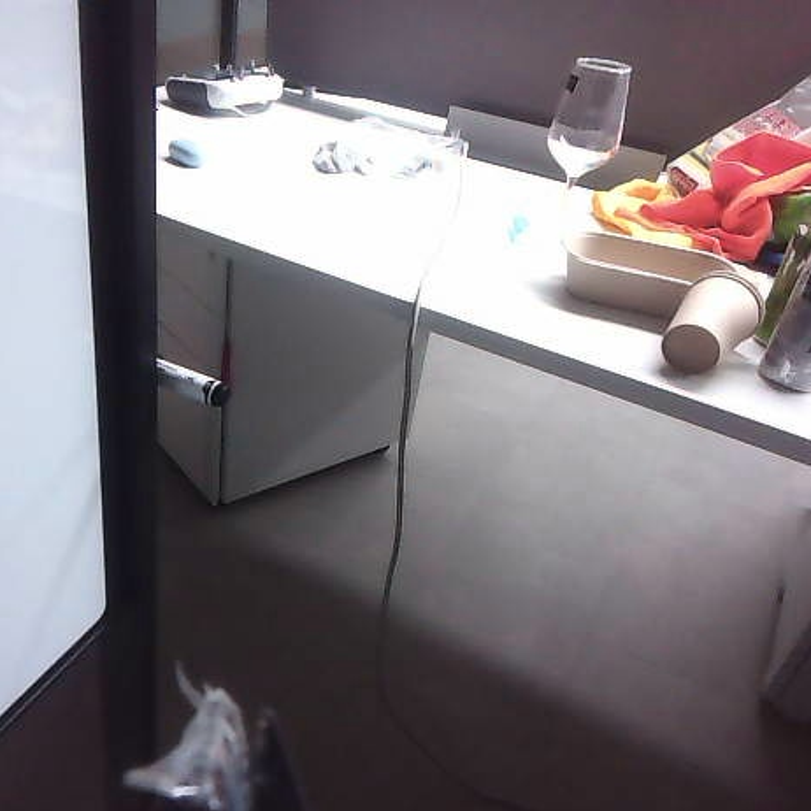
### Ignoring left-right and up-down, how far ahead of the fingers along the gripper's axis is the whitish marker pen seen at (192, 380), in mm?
Roughly 378 mm ahead of the tips.

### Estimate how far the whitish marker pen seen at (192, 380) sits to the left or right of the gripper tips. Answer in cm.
Probably 7.4 cm left.

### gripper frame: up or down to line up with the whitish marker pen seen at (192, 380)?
You'd move down.

